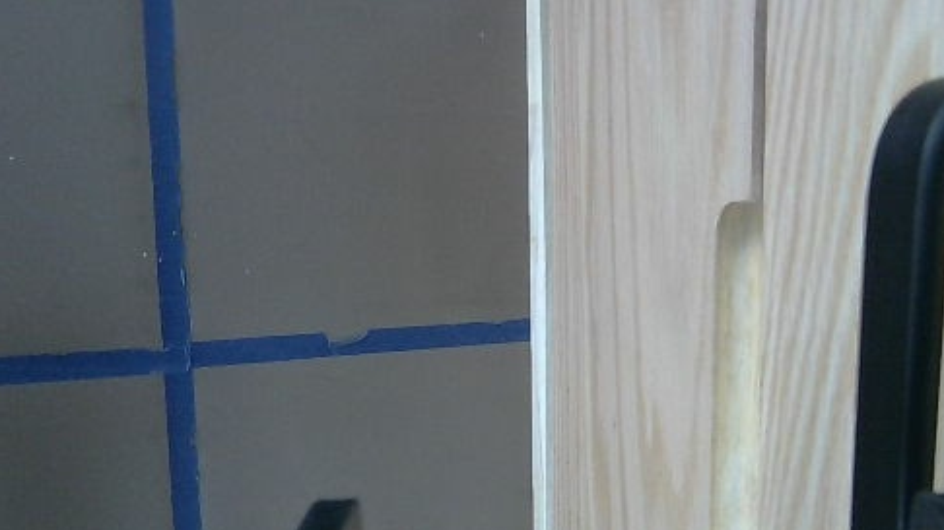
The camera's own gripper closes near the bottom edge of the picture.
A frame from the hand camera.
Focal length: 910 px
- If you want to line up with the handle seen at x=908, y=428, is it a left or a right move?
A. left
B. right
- B.
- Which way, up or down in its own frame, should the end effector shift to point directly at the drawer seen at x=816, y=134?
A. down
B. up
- B.
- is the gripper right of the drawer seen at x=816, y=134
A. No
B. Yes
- A.
